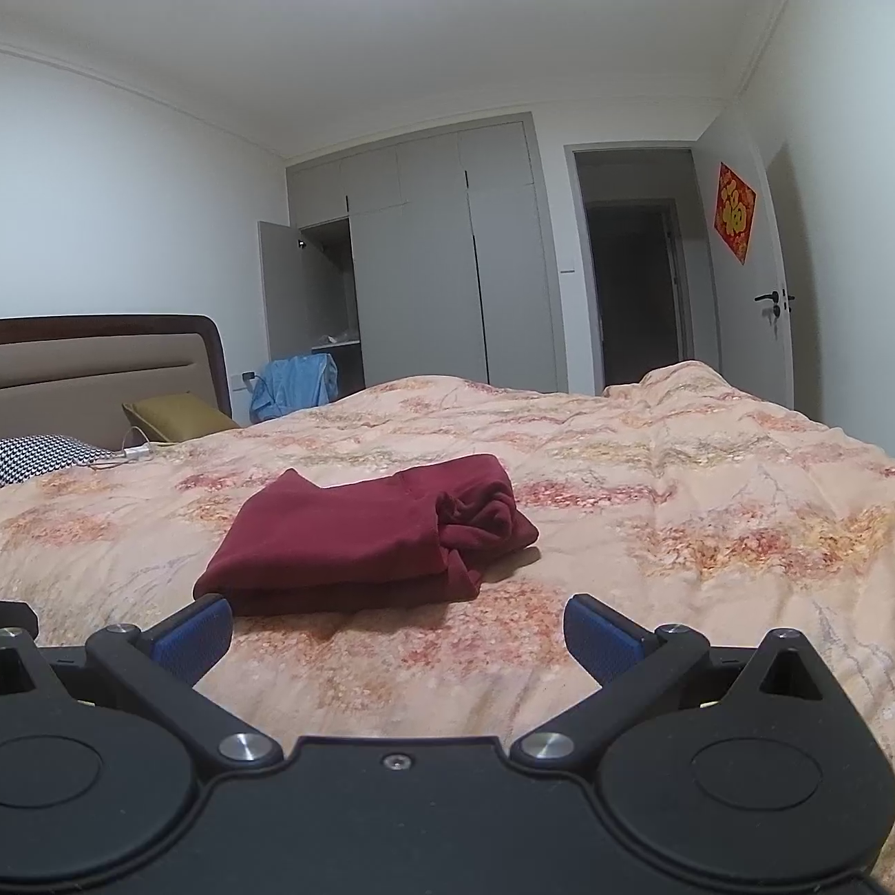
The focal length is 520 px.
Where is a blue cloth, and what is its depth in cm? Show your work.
Pixel: (306, 380)
Opposite edges: (252, 395), (336, 372)
Span in the image = sqrt((336 - 252)^2 + (395 - 372)^2) = 87 px
Real span ≈ 53.7 cm
Depth = focal length * real span / span in the image = 520 * 53.7 / 87 = 321.0 cm
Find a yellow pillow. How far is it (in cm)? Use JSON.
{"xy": [168, 418], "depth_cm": 192.8}
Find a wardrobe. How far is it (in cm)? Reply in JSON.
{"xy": [416, 246], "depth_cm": 310.6}
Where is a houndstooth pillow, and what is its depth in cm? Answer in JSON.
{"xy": [7, 461], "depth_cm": 118.5}
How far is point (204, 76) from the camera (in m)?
2.18
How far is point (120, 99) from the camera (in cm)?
188.9
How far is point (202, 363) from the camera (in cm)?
237.5
